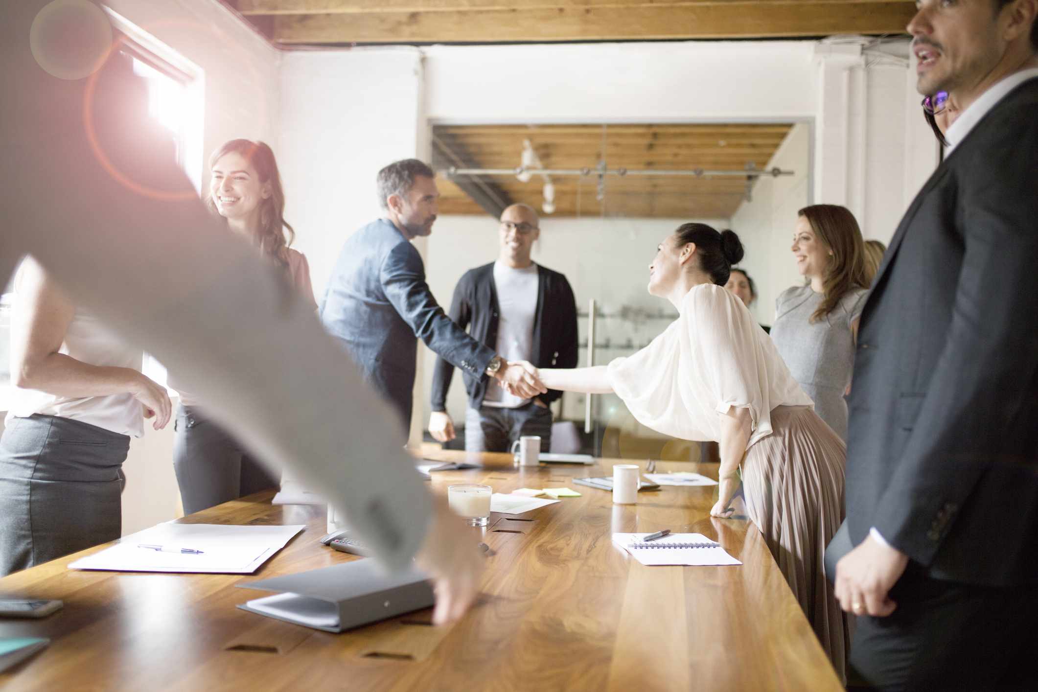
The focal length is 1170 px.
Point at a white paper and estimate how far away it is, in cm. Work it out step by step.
Pixel: (195, 538)
Opposite edges: (69, 566), (305, 527)
Span in pixels = sqrt((305 - 69)**2 + (566 - 527)**2) = 239 px
Physical span ~ 41.9 cm
Distance from the camera = focal length * physical span / span in pixels = 1170 * 41.9 / 239 = 205.1 cm
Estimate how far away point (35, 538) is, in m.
2.329
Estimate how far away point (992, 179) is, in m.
1.687
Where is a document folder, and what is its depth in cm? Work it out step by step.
Pixel: (341, 594)
Opposite edges: (240, 605), (431, 590)
Span in pixels = sqrt((431 - 240)**2 + (605 - 590)**2) = 192 px
Physical span ~ 27.9 cm
Distance from the camera = focal length * physical span / span in pixels = 1170 * 27.9 / 192 = 170.0 cm
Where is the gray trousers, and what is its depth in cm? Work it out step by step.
Pixel: (213, 464)
Opposite edges: (173, 425), (245, 495)
Span in pixels = sqrt((245 - 173)**2 + (495 - 425)**2) = 100 px
Physical span ~ 24.0 cm
Distance from the camera = focal length * physical span / span in pixels = 1170 * 24.0 / 100 = 280.8 cm
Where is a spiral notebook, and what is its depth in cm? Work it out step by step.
Pixel: (675, 549)
Opposite edges: (612, 541), (741, 563)
Span in pixels = sqrt((741 - 612)**2 + (563 - 541)**2) = 131 px
Physical span ~ 23.9 cm
Distance from the camera = focal length * physical span / span in pixels = 1170 * 23.9 / 131 = 213.5 cm
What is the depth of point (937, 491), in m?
1.671
